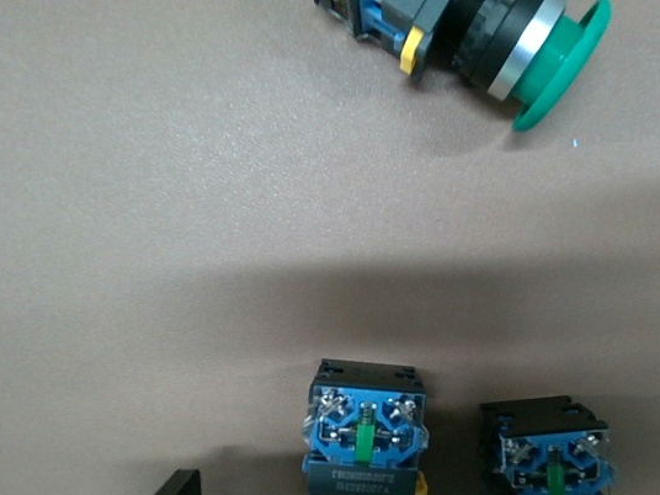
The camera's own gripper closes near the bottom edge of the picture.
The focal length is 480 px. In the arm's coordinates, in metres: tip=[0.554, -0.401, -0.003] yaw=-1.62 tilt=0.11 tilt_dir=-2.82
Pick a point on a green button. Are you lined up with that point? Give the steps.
Green button: at (491, 43)
Spot straight below the gripper: (342, 481)
Gap right in the image ~ 0.043 m
Gap up in the image ~ 0.133 m
Image right, in the arm's axes = (cos(yaw), sin(yaw)) = (cos(-1.62), sin(-1.62)) = (-0.049, -0.999)
Image up, in the arm's axes = (-sin(yaw), cos(yaw)) = (0.999, -0.049)
Move = gap right * image right + gap up * image up = 0.043 * (-0.049, -0.999) + 0.133 * (0.999, -0.049) = (0.131, -0.049) m
Goal = tip + move = (0.554, -0.401) + (0.131, -0.049) = (0.685, -0.450) m
Length of the move = sqrt(0.131**2 + (-0.049)**2) = 0.140 m
Lined up (within 0.02 m)? 0.140 >= 0.02, so no
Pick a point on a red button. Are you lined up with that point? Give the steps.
Red button: at (361, 474)
Spot straight below the gripper: (342, 481)
Gap right in the image ~ 0.006 m
Gap up in the image ~ 0.014 m
Image right, in the arm's axes = (cos(yaw), sin(yaw)) = (cos(-1.62), sin(-1.62)) = (-0.049, -0.999)
Image up, in the arm's axes = (-sin(yaw), cos(yaw)) = (0.999, -0.049)
Move = gap right * image right + gap up * image up = 0.006 * (-0.049, -0.999) + 0.014 * (0.999, -0.049) = (0.014, -0.007) m
Goal = tip + move = (0.554, -0.401) + (0.014, -0.007) = (0.568, -0.408) m
Length of the move = sqrt(0.014**2 + (-0.007)**2) = 0.016 m
Lined up (within 0.02 m)? 0.016 < 0.02, so yes
